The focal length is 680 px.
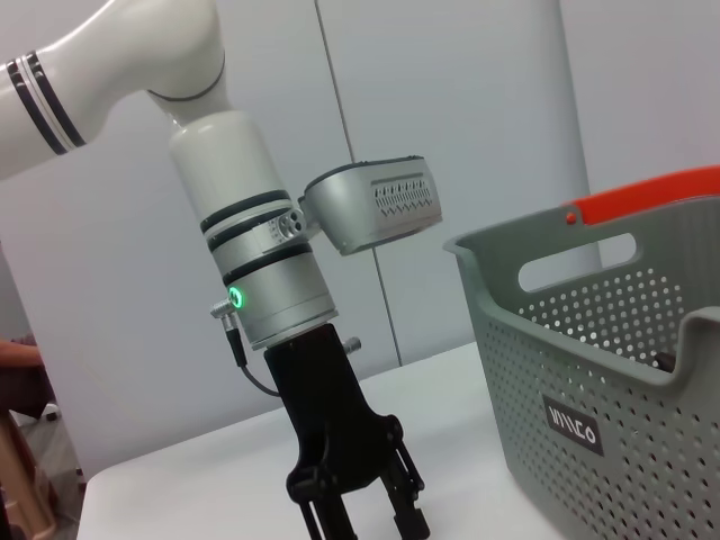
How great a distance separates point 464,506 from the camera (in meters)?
0.52

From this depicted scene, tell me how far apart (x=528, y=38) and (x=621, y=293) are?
39.8 cm

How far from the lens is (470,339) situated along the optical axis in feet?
2.94

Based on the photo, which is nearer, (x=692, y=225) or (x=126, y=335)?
(x=692, y=225)

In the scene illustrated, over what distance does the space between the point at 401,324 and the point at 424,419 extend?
0.670 feet

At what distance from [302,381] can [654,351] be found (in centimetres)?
33.7

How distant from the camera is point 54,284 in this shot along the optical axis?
743mm

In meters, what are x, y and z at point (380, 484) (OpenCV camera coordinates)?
(0.012, 0.179, 0.577)

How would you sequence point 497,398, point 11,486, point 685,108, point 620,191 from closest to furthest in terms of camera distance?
1. point 497,398
2. point 620,191
3. point 685,108
4. point 11,486

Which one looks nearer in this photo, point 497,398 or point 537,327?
point 537,327

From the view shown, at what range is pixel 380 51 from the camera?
0.80 metres

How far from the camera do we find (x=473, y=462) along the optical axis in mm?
579

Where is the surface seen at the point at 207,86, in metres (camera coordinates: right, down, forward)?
(-0.103, -0.121, 0.443)

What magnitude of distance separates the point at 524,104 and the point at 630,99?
141mm

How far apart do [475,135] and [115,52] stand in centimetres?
53.4

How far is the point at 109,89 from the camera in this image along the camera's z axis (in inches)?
16.18

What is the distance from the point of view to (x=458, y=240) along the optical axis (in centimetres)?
52.9

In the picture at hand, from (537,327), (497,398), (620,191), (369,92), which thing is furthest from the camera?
(369,92)

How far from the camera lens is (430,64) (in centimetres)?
81.6

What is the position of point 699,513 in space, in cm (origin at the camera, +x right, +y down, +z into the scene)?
(14.9, 10.8, 30.7)

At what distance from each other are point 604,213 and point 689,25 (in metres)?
0.22

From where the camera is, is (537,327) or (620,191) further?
(620,191)

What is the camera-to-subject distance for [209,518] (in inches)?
23.19
